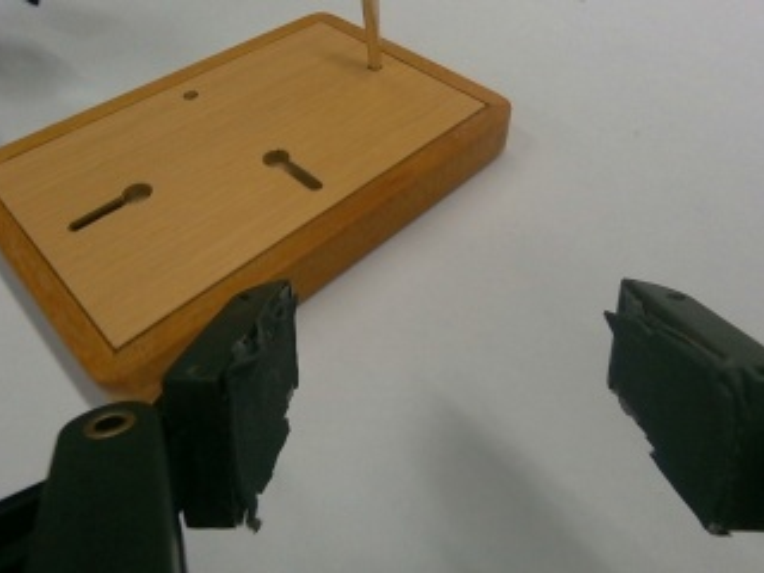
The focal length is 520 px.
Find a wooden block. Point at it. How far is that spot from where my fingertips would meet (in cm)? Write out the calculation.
Where the fingertips would meet: pixel (450, 326), depth ≈ 11.2 cm
Wooden block: pixel (144, 208), depth ≈ 16.5 cm
Forward = object depth − fingertip depth = 16.5 − 11.2 = 5.3 cm
Right of the fingertips ≈ -9.4 cm
Down from the fingertips ≈ -3.4 cm
Total distance = √(forward² + right² + down²) = √(5.3² + (-9.4)² + (-3.4)²) = 11.3 cm
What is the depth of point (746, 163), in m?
0.214
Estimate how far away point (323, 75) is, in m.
0.213
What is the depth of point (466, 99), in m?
0.201
